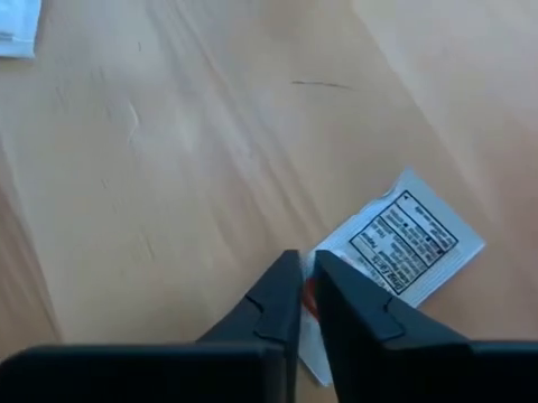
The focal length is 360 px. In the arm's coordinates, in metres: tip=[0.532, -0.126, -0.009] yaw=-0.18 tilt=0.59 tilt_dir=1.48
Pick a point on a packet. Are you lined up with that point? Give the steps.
Packet: at (401, 237)
Spot straight below the gripper: (310, 263)
Offset right in the picture ≈ 0.026 m
Offset up in the picture ≈ 0.007 m
Picture right, in the arm's axes = (cos(yaw), sin(yaw)) = (cos(-0.18), sin(-0.18)) = (0.984, -0.179)
Picture up, in the arm's axes = (-sin(yaw), cos(yaw)) = (0.179, 0.984)
Move = offset right · picture right + offset up · picture up = 0.026 · (0.984, -0.179) + 0.007 · (0.179, 0.984) = (0.027, 0.002) m
Target = tip + move = (0.532, -0.126) + (0.027, 0.002) = (0.559, -0.124) m
Length of the move = √(0.027² + 0.002²) = 0.027 m
Lined up (within 0.02 m)? 0.027 ≥ 0.02, so no
